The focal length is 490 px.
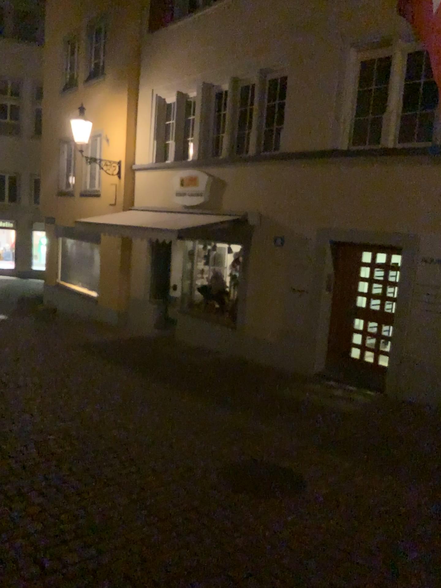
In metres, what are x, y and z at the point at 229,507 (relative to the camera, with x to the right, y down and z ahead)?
(0.07, 1.53, 3.44)

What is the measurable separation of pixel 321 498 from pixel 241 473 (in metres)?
0.68

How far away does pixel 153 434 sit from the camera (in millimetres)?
4754

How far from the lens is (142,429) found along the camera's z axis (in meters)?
4.85

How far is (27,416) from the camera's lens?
4.99 metres

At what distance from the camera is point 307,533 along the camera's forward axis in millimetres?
3193

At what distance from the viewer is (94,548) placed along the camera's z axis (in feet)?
9.27

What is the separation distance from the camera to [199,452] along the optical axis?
439 centimetres

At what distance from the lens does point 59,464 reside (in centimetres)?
392

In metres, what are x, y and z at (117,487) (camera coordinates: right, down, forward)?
(-0.75, 1.46, 3.61)

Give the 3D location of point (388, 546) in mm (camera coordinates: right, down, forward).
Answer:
(1066, 1638, 3119)

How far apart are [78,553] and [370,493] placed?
87.9 inches

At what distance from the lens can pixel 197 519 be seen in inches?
128

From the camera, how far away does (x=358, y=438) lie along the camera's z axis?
5.00 m
